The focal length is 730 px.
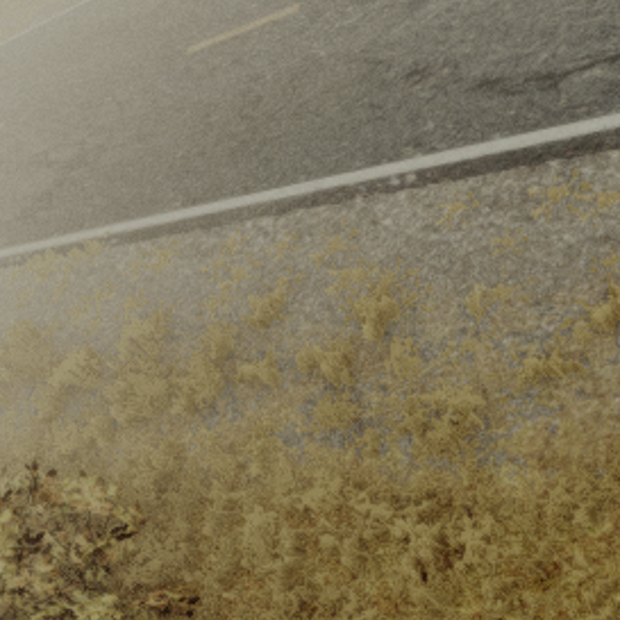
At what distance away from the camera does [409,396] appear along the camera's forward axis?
23.4 ft

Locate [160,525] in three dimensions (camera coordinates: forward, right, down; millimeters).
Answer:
(8133, -1777, 2565)

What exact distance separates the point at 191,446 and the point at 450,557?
3600 mm

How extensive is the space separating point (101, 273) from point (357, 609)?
280 inches

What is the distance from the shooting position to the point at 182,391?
8.53 m

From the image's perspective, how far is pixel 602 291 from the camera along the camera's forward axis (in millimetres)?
7119

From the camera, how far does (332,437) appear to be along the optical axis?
756 cm

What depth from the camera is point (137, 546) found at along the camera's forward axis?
24.1 feet

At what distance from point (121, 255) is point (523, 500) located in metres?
7.36

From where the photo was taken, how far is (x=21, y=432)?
1020 cm

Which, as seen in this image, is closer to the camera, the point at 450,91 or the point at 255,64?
the point at 450,91

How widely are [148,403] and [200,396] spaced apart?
0.77m

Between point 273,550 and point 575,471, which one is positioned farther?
point 273,550

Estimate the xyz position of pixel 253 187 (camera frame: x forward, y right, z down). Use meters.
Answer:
(10.40, -0.83, -1.56)

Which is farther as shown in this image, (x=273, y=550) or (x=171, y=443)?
(x=171, y=443)

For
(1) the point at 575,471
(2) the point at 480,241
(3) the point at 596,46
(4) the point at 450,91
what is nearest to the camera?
(1) the point at 575,471

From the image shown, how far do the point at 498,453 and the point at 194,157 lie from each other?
6.92 meters

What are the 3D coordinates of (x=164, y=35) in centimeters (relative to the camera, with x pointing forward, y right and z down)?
(1423, -274, -481)

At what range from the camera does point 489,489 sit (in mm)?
6538

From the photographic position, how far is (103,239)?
11714mm

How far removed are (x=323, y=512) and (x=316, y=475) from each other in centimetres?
48

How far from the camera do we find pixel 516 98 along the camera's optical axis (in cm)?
886

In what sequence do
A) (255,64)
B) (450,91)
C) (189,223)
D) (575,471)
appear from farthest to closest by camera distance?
1. (255,64)
2. (189,223)
3. (450,91)
4. (575,471)
